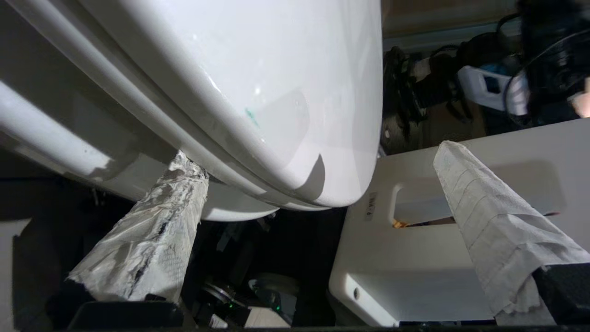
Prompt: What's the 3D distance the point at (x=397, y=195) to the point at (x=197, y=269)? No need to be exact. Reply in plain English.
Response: I'd say 311mm.

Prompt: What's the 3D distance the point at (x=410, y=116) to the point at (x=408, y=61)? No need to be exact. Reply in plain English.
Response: I'd say 141mm.

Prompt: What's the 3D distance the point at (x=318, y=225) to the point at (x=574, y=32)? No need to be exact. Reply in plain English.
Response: I'd say 545mm.

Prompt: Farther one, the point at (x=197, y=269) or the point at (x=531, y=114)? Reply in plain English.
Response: Farther: the point at (x=531, y=114)

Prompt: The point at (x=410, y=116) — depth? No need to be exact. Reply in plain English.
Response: I'd say 587mm.

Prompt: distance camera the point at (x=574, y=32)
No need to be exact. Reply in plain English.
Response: 508mm or so.

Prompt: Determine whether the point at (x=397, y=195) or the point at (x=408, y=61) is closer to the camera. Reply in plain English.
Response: the point at (x=397, y=195)

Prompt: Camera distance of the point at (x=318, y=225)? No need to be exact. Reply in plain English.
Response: It's about 431mm away.

